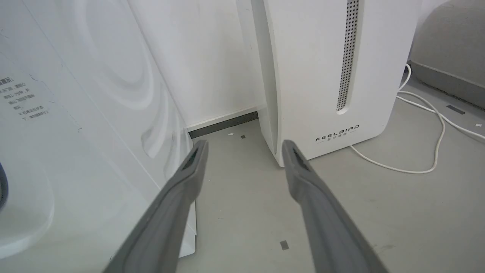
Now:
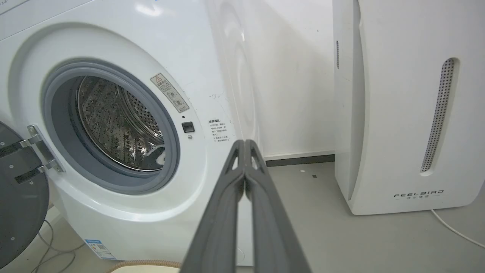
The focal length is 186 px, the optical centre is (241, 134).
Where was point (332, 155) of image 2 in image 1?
[256, 112]
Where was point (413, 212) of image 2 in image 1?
[335, 151]
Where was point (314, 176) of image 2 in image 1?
[243, 136]
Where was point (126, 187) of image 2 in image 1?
out of view
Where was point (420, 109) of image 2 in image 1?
[328, 36]
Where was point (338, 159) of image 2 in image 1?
[260, 115]
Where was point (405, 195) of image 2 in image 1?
[326, 137]
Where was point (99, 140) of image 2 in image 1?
out of view
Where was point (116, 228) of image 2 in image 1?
out of view
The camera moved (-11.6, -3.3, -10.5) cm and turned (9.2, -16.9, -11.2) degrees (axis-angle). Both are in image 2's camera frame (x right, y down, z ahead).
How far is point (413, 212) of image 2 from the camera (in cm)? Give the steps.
Match in image 1: (335, 151)
Lens distortion: too large to triangulate
Depth by eye ≈ 60.1 cm
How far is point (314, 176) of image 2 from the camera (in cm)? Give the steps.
Match in image 1: (243, 136)
Lens distortion: small
Without the rotation = (243, 136) rotated by (-9.2, 16.9, 11.2) degrees = (296, 173)
Disparity in x = 296 − 314 = -18 px
Pixels from centre = 296 − 241 = 55 px
Depth = (focal length × move right − pixels from centre × move ahead) / disparity = (186 × (-11.6) − 55 × (-10.5)) / (-18) = (-2157.6 − (-577.5)) / (-18) = -1580.1 / (-18) = 87.8 cm
